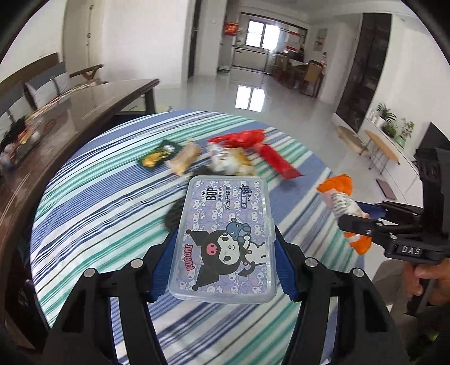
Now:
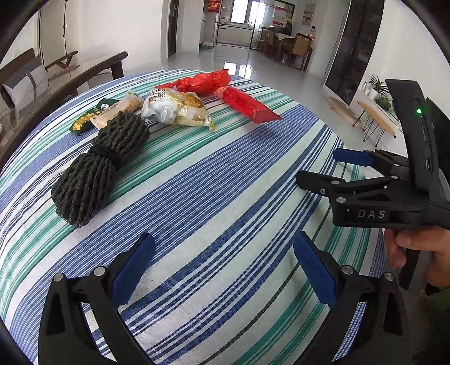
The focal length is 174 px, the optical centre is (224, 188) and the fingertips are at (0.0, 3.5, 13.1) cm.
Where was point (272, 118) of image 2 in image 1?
[297, 175]
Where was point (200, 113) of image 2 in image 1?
[251, 170]
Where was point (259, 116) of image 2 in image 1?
[289, 174]
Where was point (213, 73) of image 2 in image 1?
[254, 132]
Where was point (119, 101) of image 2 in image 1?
[184, 147]
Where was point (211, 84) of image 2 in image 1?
[252, 141]
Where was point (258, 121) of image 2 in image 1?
[288, 177]
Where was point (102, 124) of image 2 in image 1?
[178, 168]
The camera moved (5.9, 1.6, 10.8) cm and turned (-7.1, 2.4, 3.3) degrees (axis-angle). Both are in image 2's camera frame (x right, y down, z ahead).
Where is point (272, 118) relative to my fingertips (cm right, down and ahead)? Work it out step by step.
Same point in image 1: (297, 175)
Lens distortion: too large to triangulate
Depth ≈ 19.0 cm
Right of the camera ≈ 5.7 cm
Down from the camera ≈ -8.4 cm
From the fingertips = (right, down, depth) - fingertips = (5.7, -8.4, 19.0) - (0.0, 3.5, 13.1) = (5.7, -11.9, 5.9) cm
Would closing now pinch that exact spot? no
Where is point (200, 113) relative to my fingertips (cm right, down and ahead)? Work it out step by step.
Same point in image 1: (251, 170)
Lens distortion: too large to triangulate
Depth ≈ 18.2 cm
Right of the camera ≈ -2.8 cm
Down from the camera ≈ -8.6 cm
From the fingertips = (right, down, depth) - fingertips = (-2.8, -8.6, 18.2) - (0.0, 3.5, 13.1) = (-2.8, -12.1, 5.1) cm
Would closing now pinch that exact spot? no
